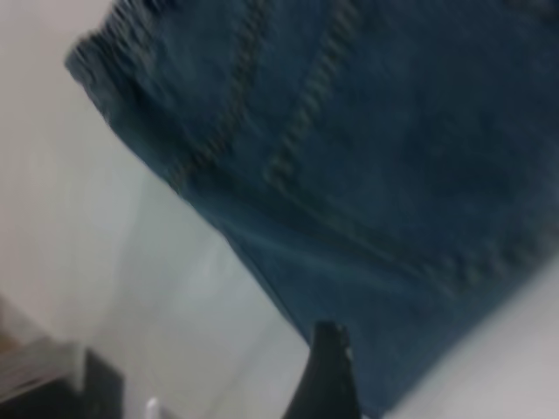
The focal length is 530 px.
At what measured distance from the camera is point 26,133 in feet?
1.722

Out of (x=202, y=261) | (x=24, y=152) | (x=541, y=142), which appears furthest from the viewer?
(x=24, y=152)

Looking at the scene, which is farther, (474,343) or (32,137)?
(32,137)

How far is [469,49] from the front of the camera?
22.9 centimetres

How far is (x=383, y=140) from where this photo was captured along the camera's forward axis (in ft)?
0.850

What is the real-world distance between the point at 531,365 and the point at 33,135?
0.465 m

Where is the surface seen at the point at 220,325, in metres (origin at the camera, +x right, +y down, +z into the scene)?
(-0.039, 0.079, 0.378)

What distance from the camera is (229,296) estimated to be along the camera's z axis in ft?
1.198

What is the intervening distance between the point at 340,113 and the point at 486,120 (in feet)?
0.235

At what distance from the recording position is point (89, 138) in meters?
0.453

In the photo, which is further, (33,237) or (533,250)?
(33,237)

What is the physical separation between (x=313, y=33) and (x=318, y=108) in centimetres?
3.7

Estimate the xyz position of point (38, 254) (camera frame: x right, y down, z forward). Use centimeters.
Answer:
(-24.3, 4.1, 55.2)

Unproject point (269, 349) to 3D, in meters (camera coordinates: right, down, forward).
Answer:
(-0.004, 0.089, 0.351)

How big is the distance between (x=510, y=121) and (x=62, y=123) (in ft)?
1.265

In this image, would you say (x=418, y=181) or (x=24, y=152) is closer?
(x=418, y=181)

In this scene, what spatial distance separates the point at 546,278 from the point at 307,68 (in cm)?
15.2

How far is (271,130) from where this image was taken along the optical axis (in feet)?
0.984

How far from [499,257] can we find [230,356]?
20.8cm

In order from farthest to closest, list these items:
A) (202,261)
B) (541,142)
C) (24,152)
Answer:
1. (24,152)
2. (202,261)
3. (541,142)

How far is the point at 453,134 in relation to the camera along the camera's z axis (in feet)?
0.786

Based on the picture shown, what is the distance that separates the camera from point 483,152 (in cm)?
23.4

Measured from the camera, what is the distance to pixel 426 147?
0.248 m
